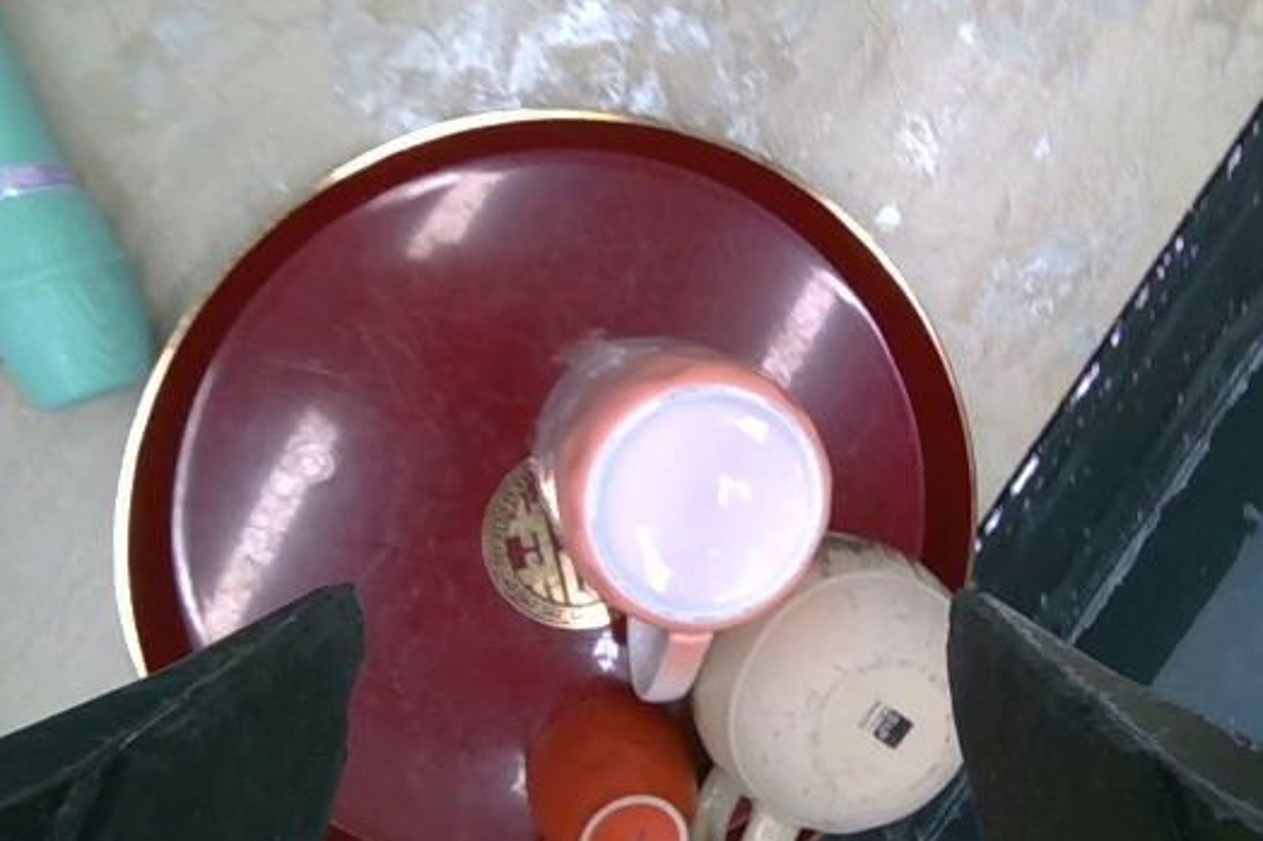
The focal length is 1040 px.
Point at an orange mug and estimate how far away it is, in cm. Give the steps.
Pixel: (613, 757)
Endpoints: (532, 813), (695, 790)
Size in pixels = √((695 - 532)² + (813 - 790)²) = 165 px
True size ≈ 6.0 cm
Depth = focal length · true size / size in pixels = 1040 · 6.0 / 165 = 37.8 cm
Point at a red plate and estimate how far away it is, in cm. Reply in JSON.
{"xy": [526, 232], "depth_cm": 36.4}
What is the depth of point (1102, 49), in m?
0.410
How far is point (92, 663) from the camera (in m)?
0.356
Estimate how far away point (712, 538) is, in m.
0.302
